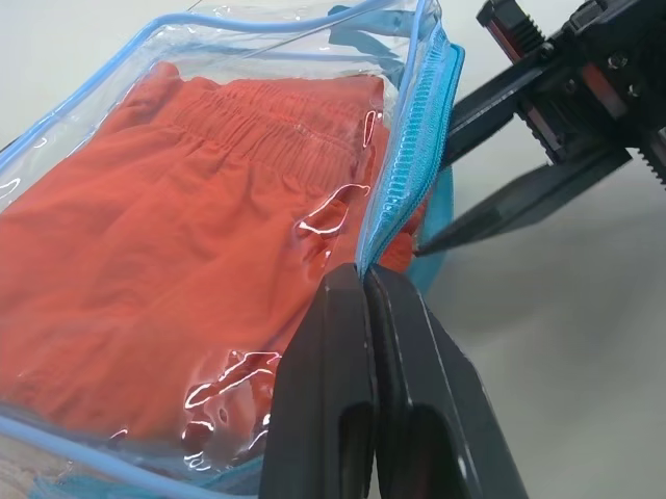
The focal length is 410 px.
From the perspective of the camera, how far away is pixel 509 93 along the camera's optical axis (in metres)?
0.146

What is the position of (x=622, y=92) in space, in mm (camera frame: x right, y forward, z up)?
(94, 130, 51)

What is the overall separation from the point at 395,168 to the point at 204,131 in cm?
10.5

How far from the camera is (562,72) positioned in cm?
14.0

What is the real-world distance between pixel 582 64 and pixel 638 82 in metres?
0.018

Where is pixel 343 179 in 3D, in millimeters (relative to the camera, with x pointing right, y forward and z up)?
(4, 150, 26)

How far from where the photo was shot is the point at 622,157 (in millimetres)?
141

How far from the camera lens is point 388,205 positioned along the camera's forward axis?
9.7 centimetres

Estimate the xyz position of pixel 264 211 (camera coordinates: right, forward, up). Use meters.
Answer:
(-0.025, 0.149, 0.014)

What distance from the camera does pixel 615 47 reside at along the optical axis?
0.411 ft

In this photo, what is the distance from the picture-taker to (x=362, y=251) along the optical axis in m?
0.092

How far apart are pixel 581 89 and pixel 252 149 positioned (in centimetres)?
12.1

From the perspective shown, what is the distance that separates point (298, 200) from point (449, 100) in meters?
0.061

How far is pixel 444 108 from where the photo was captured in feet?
0.381

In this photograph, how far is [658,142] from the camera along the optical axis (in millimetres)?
131

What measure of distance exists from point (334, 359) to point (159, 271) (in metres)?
0.098

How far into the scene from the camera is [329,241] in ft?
0.445

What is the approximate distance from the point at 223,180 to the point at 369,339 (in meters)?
0.113
